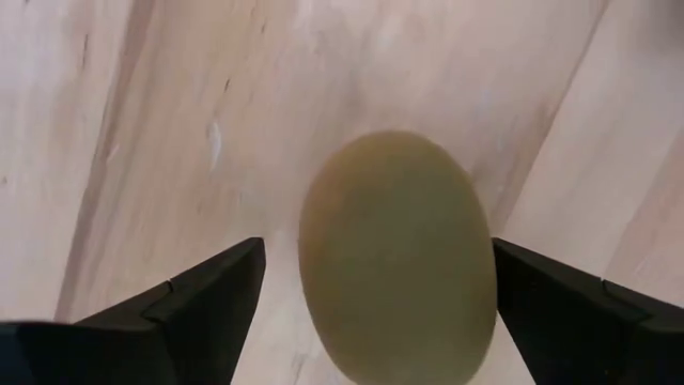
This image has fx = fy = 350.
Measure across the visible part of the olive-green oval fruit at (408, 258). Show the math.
True size ≈ 5.1 cm
Edges: (299, 258), (494, 258)
Size in pixels = 494 - 299 = 195 px
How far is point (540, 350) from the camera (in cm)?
8.1
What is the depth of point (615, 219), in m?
0.133
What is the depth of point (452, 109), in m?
0.117
